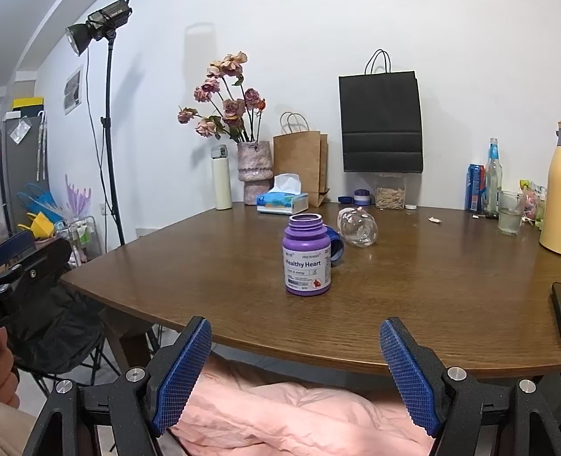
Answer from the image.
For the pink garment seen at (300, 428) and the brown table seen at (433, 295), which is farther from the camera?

brown table

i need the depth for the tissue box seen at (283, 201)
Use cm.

80.4

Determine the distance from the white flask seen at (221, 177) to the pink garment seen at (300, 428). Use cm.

86.4

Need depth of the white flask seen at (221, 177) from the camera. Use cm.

95.0

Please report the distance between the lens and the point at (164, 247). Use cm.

60.0

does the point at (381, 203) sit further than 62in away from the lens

No

